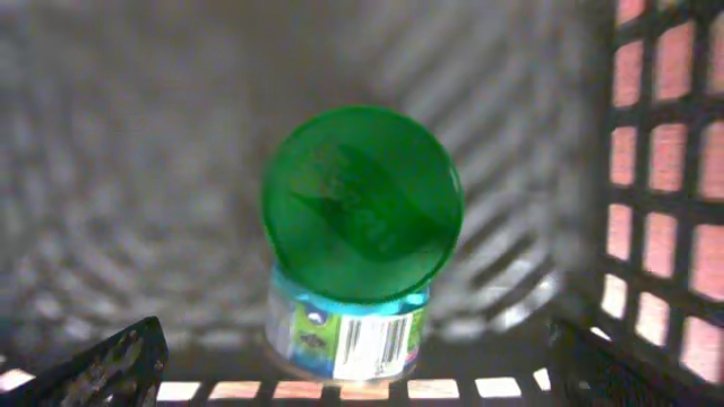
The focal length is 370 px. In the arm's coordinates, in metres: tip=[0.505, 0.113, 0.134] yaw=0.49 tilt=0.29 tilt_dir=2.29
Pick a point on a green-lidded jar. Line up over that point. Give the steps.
Green-lidded jar: pixel (362, 204)
Going straight down, the gripper lands at: (365, 289)
Offset right in the picture ~ -0.001 m
Offset up in the picture ~ 0.029 m
Picture right, in the arm's axes = (cos(yaw), sin(yaw)) = (cos(0.49), sin(0.49)) = (0.882, 0.471)
Picture up, in the arm's axes = (-sin(yaw), cos(yaw)) = (-0.471, 0.882)
Move = offset right * picture right + offset up * picture up = -0.001 * (0.882, 0.471) + 0.029 * (-0.471, 0.882) = (-0.015, 0.025) m
Goal = tip + move = (0.505, 0.113) + (-0.015, 0.025) = (0.490, 0.138) m
Length of the move = sqrt((-0.015)**2 + 0.025**2) = 0.029 m
Lined up before the move (within 0.02 m)? 0.029 >= 0.02, so no
